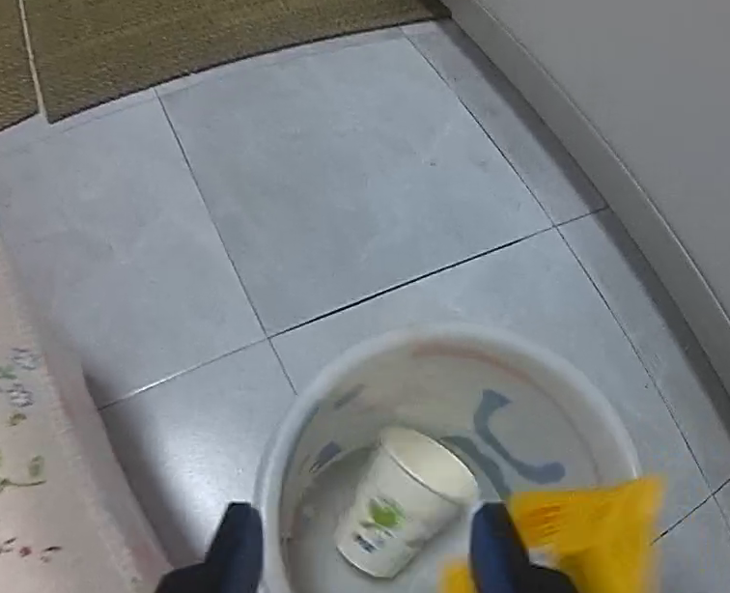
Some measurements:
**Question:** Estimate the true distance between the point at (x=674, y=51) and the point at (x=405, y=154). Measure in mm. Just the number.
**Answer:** 271

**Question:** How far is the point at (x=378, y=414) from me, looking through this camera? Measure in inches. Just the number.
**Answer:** 13.8

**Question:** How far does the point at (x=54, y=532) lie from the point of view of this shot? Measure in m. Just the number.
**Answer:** 0.146

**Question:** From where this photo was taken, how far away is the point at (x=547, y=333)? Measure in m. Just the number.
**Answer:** 0.496

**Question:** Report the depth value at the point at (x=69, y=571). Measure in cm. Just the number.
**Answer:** 14.1

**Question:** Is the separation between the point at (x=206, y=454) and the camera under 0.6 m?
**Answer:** yes

